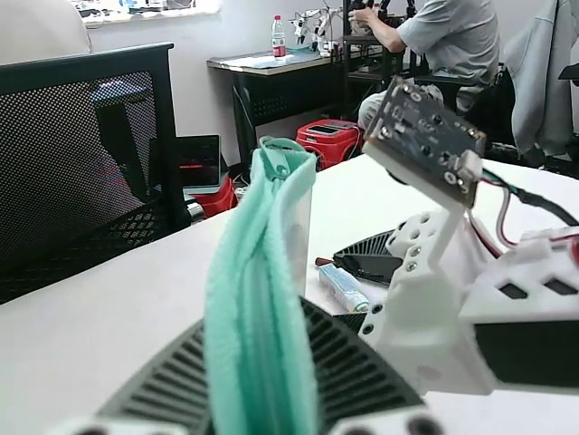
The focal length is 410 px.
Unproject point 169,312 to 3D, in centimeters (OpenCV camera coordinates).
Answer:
(-12.0, 9.2, 41.0)

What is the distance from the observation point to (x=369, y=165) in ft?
2.111

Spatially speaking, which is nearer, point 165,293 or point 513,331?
point 513,331

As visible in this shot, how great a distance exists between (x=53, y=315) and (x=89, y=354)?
94 millimetres

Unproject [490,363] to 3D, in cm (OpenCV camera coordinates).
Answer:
(7.1, 5.0, 14.4)

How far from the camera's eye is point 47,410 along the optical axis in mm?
329

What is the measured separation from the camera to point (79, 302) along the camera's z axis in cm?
45.1

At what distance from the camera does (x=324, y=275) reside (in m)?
0.416

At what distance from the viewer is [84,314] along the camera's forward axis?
1.407ft

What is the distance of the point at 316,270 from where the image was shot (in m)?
0.435

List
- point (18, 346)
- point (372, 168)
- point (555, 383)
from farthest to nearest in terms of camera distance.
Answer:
point (372, 168) → point (18, 346) → point (555, 383)

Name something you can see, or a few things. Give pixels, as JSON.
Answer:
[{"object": "fuzzy teal zipper band", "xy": [258, 272]}]

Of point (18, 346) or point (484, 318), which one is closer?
point (484, 318)

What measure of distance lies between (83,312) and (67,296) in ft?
0.152

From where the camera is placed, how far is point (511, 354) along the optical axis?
0.136 metres

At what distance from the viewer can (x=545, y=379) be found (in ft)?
0.437

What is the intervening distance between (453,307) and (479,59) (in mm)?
1656

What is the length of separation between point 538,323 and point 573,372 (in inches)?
0.78
